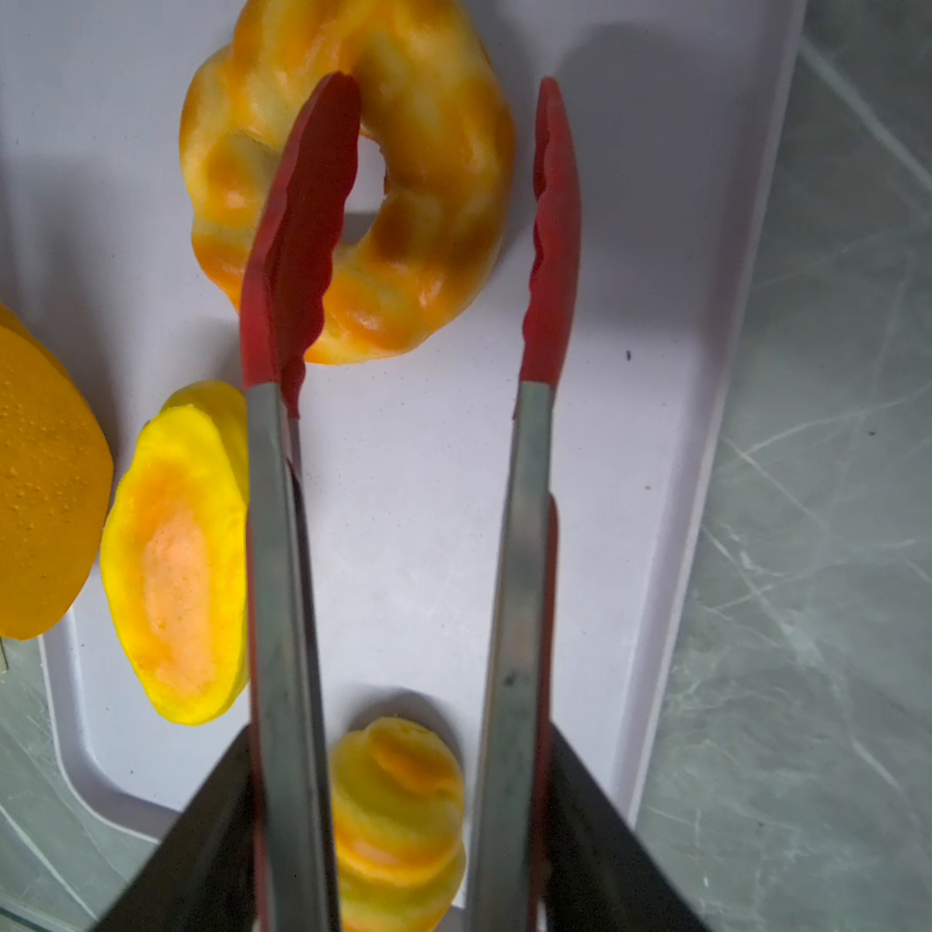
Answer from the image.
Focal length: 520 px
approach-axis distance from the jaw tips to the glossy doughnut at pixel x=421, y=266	9.3 centimetres.
